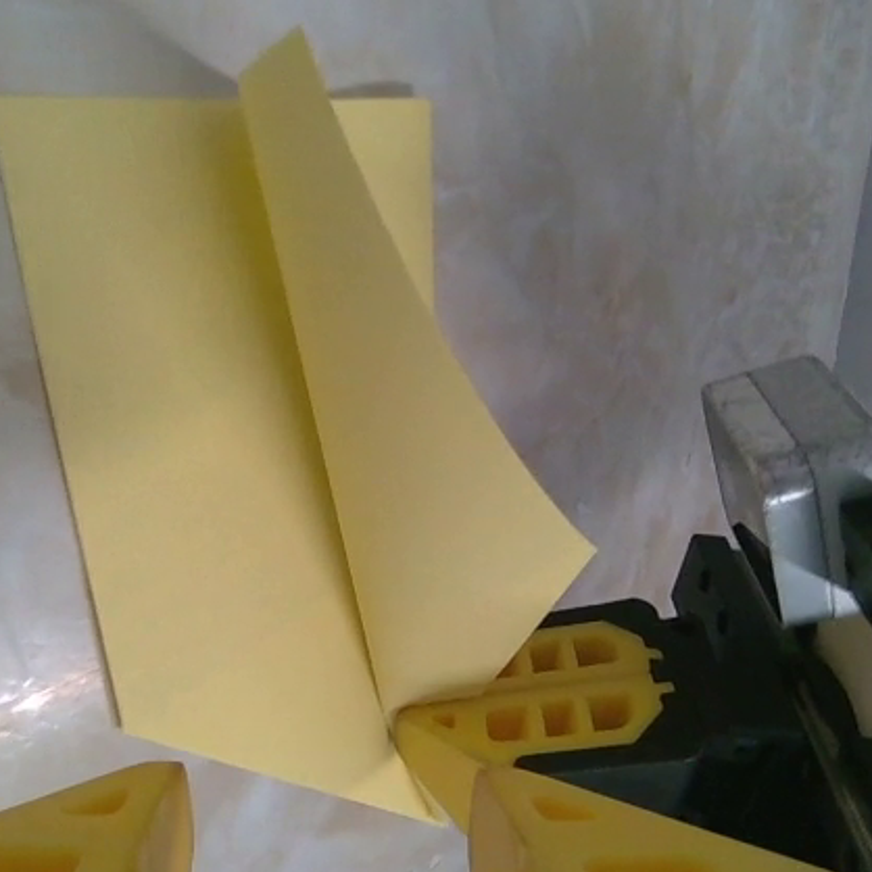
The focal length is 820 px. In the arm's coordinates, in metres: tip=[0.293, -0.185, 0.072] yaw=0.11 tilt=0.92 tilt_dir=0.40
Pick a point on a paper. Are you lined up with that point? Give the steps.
Paper: at (299, 489)
Spot straight below the gripper: (43, 671)
Error right in the image ≈ 0.060 m
Error up in the image ≈ 0.021 m
Image right, in the arm's axes = (cos(yaw), sin(yaw)) = (cos(0.11), sin(0.11)) = (0.994, 0.110)
Image up, in the arm's axes = (-sin(yaw), cos(yaw)) = (-0.110, 0.994)
Move = error right · image right + error up · image up = 0.060 · (0.994, 0.110) + 0.021 · (-0.110, 0.994) = (0.057, 0.027) m
New position = tip + move = (0.293, -0.185) + (0.057, 0.027) = (0.350, -0.158) m
Distance to move = √(0.057² + 0.027²) = 0.063 m
Lined up (within 0.02 m)? 0.063 ≥ 0.02, so no
